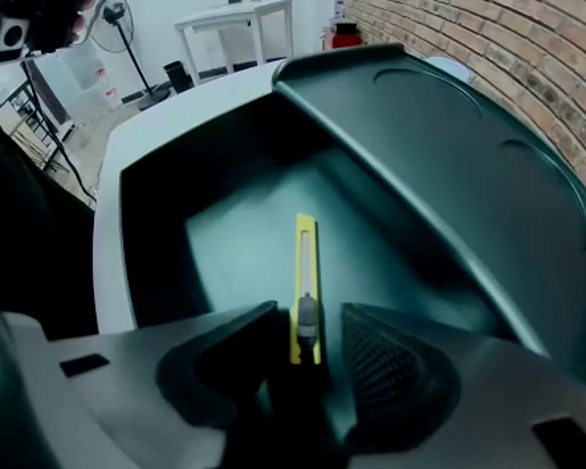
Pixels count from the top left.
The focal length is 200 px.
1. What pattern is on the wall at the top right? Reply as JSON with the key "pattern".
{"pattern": "brick"}
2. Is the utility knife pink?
No, it's yellow
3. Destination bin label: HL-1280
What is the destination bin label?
HL-1280
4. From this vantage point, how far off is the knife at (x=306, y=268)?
Maybe 0.122 m.
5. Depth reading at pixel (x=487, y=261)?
About 0.050 m from the camera.
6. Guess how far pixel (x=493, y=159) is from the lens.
Its depth is about 0.064 m.
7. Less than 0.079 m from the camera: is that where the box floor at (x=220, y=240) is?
no
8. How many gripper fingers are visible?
Two
